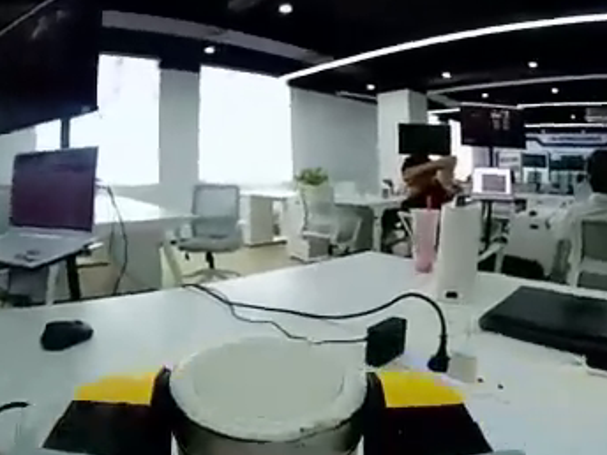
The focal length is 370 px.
[request] How far does the mouse at (64,334) sit from the white cup lid at (269,390)? Answer in cm. A rough figure will do.
[reply] about 57 cm
[request] I need the actual distance from the spot at (145,173) to the black laptop at (570,320), not the on-screen one. Answer in cm. A rough figure will do.
[reply] about 477 cm
[request] How far do you reckon the spot at (11,425) is from the spot at (350,89)? Answer in cm. A rough figure will do.
[reply] about 658 cm
[request] Which would the camera see as farther away: the mouse at (64,334) or the white cup lid at (269,390)?
[reply] the mouse
[request] Does the spot at (350,89) sit beyond the 300 cm mark from the camera? Reply YES or NO.
[reply] YES
